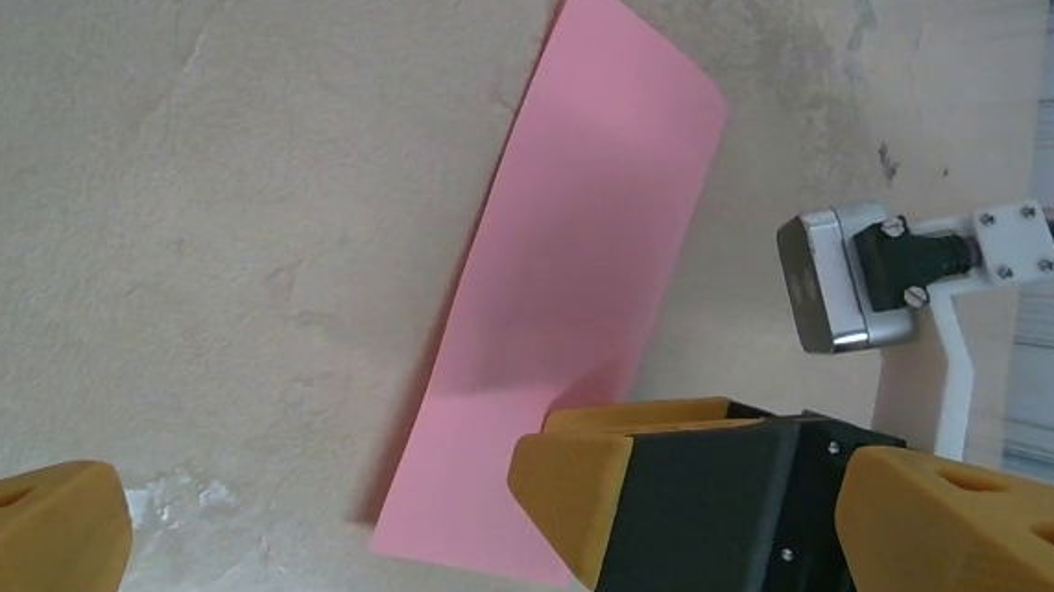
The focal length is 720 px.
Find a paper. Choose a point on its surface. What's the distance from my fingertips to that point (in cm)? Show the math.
Where the fingertips would meet: pixel (475, 484), depth ≈ 9.4 cm
Paper: pixel (597, 209), depth ≈ 26.5 cm
Ahead = object depth - fingertip depth = 26.5 - 9.4 = 17.1 cm
Right of the fingertips ≈ 4.6 cm
Down from the fingertips ≈ -3.9 cm
Total distance = √(ahead² + right² + down²) = √(17.1² + 4.6² + (-3.9)²) = 18.1 cm
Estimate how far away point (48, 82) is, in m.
0.150
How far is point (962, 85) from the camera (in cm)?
51.7
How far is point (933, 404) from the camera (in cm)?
17.8
